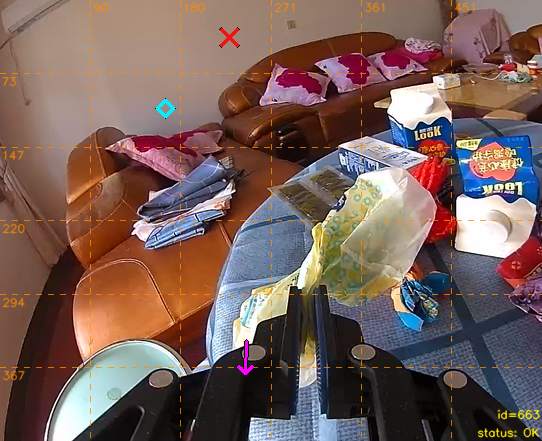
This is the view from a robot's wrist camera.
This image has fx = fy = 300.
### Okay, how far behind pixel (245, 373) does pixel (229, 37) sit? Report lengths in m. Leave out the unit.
2.22

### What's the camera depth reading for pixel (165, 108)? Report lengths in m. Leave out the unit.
2.33

